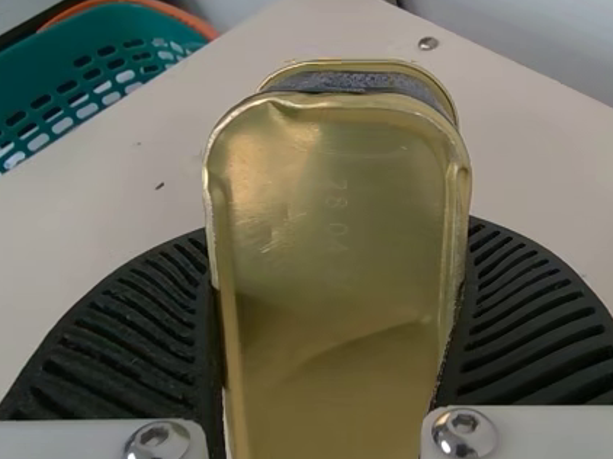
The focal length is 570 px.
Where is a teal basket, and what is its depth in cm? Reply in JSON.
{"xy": [54, 80], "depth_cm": 69.5}
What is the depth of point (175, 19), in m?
0.654
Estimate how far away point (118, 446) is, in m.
0.061
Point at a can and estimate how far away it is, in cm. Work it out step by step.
Location: (337, 173)
Endpoints: (212, 283), (461, 283)
Size in the image = 461 - 212 = 249 px
Real size ~ 4.4 cm
Distance = focal length * real size / size in the image = 570 * 4.4 / 249 = 10.1 cm
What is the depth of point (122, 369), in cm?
8.0
